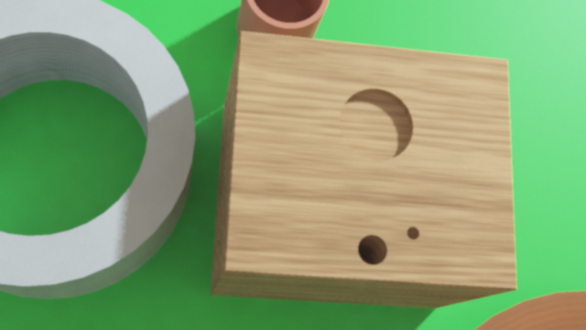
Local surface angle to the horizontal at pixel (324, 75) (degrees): 0
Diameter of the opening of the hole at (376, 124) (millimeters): 26
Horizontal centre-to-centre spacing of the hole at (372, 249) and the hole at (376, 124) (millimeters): 43
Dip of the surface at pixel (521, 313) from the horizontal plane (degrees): 10
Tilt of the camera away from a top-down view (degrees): 18
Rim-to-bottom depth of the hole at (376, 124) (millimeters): 4
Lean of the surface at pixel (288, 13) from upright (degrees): 90
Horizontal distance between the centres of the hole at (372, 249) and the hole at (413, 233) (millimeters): 15
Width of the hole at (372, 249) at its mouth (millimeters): 10
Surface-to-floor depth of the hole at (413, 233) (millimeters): 4
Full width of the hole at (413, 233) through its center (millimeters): 4
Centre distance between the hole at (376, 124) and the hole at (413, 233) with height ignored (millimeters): 39
